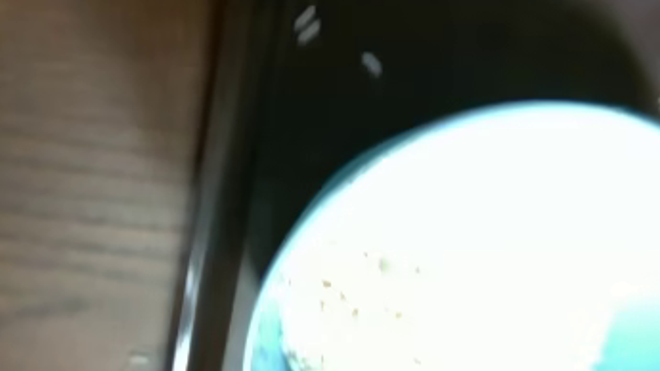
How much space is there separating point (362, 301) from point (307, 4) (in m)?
0.080

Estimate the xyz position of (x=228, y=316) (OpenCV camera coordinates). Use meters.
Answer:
(-0.030, 0.038, 0.177)

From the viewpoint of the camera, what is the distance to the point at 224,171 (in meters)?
0.167

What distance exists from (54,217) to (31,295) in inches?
0.98

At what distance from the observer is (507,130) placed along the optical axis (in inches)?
6.19

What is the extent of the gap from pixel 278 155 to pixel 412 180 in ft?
0.118

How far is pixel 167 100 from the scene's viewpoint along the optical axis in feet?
0.530

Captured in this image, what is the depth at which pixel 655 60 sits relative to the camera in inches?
7.11

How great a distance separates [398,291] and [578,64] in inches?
3.08

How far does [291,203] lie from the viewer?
17.3 cm

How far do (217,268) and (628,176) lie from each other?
108 mm

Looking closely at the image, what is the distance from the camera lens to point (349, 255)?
0.169 m

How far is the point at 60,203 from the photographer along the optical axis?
0.163 meters

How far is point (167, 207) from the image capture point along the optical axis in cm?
16.8

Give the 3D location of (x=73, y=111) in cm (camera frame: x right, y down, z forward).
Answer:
(-6.7, -1.9, 15.8)

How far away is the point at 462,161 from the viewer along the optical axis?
16.3cm

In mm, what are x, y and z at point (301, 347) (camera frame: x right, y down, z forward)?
(-8, 45, 172)

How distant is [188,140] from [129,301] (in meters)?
0.050

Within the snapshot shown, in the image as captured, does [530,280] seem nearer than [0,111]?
No
